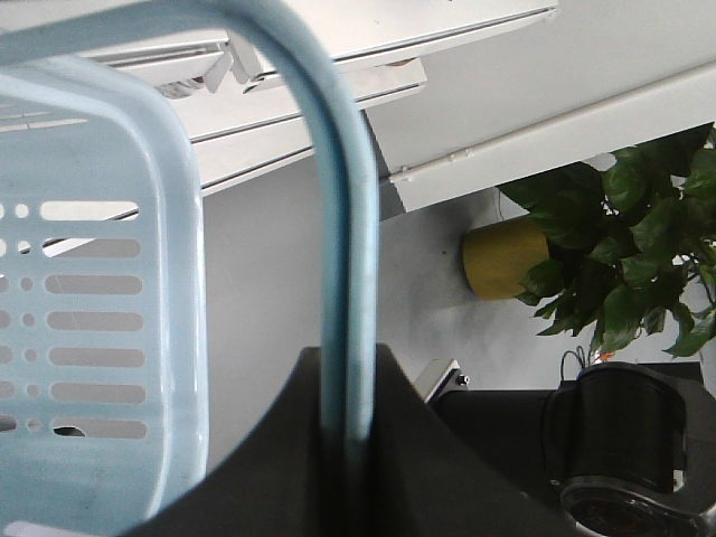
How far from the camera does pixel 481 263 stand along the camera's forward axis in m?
1.73

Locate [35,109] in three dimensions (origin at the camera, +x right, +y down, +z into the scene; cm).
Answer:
(-12.4, -5.6, 22.5)

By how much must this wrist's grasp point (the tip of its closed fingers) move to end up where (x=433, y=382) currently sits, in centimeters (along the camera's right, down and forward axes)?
(7.2, 7.7, 32.3)

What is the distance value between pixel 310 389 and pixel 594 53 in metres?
1.14

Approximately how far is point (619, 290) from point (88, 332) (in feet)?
4.67

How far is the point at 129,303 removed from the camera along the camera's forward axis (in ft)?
0.87

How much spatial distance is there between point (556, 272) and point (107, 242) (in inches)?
57.58

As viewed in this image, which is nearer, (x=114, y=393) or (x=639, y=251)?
(x=114, y=393)

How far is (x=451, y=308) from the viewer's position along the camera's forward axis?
1.73 m

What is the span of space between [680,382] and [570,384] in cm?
6.6

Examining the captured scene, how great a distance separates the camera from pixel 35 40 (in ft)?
0.42

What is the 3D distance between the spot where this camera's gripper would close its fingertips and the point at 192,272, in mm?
162

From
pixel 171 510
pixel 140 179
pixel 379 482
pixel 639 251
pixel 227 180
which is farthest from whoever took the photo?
pixel 639 251

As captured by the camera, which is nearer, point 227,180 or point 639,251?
point 227,180

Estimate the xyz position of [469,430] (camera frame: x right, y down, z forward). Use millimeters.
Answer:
(89, 128, 392)

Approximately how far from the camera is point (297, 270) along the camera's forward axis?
1.29 meters

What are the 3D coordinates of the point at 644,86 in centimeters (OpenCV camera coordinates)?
(56.9, -30.6, 105.0)

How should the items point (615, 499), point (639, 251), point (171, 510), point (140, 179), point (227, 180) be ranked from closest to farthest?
point (171, 510), point (140, 179), point (615, 499), point (227, 180), point (639, 251)

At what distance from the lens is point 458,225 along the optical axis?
5.982 feet

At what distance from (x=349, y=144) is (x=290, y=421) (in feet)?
0.15

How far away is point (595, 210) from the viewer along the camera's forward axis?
146.9 centimetres

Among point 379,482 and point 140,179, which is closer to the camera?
point 379,482

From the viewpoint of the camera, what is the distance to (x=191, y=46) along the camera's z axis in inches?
15.24

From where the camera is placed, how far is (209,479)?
0.240ft

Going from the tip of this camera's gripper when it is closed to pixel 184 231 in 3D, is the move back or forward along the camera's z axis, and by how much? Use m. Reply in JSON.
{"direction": "forward", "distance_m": 0.141}

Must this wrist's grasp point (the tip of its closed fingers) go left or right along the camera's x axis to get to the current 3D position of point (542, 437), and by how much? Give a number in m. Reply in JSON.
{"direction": "right", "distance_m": 0.127}

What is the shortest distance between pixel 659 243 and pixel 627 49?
1.745ft
